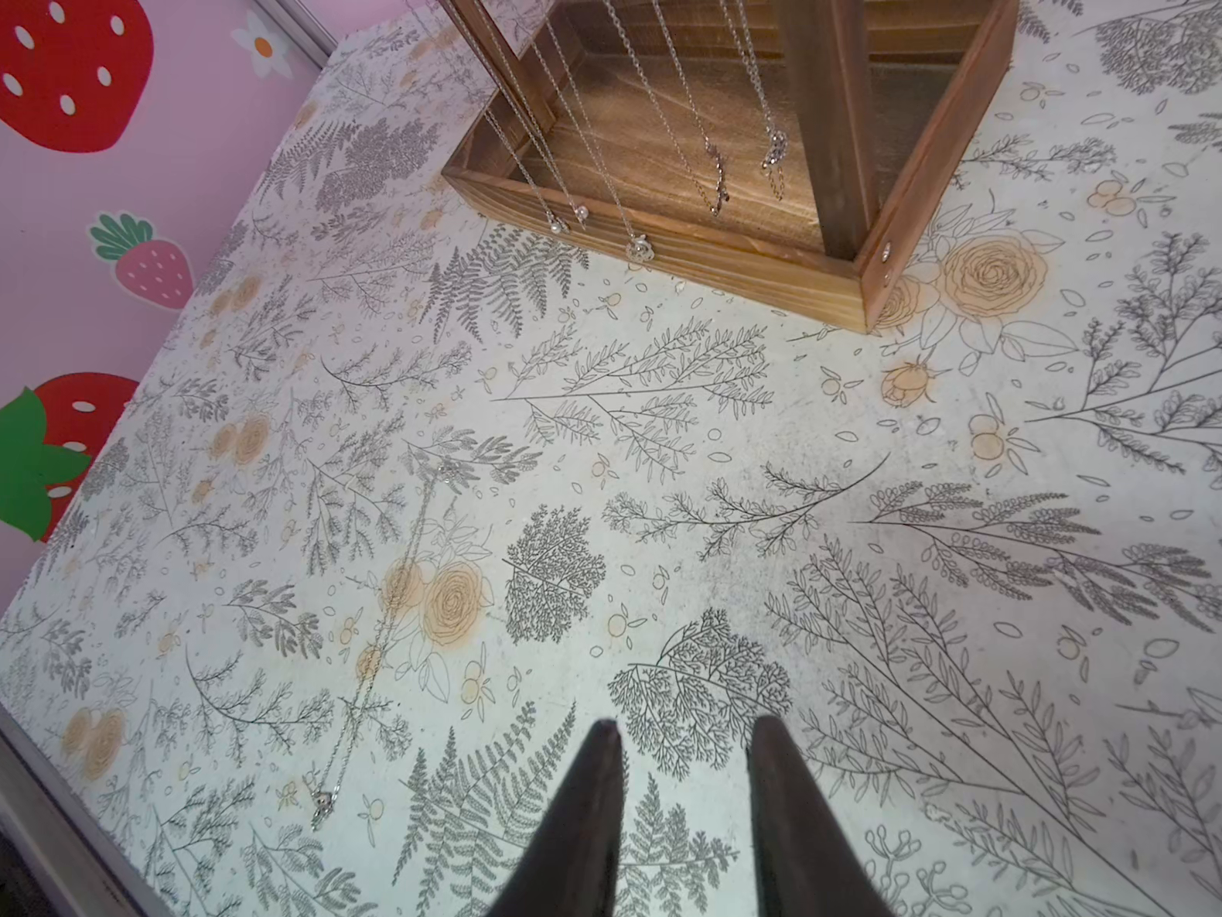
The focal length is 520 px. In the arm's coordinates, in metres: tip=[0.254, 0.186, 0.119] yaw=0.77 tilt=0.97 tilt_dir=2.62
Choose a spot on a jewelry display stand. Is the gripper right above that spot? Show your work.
Jewelry display stand: pixel (739, 143)
Spot straight below the gripper: (797, 739)
Offset right in the picture ≈ -0.007 m
Offset up in the picture ≈ 0.291 m
Picture right, in the arm's axes = (cos(yaw), sin(yaw)) = (cos(0.77), sin(0.77)) = (0.718, 0.696)
Picture up, in the arm's axes = (-sin(yaw), cos(yaw)) = (-0.696, 0.718)
Move = offset right × picture right + offset up × picture up = -0.007 × (0.718, 0.696) + 0.291 × (-0.696, 0.718) = (-0.208, 0.204) m
New position = tip + move = (0.254, 0.186) + (-0.208, 0.204) = (0.046, 0.390) m
Distance to move = √((-0.208)² + 0.204²) = 0.291 m
Lined up (within 0.02 m)? 0.291 ≥ 0.02, so no
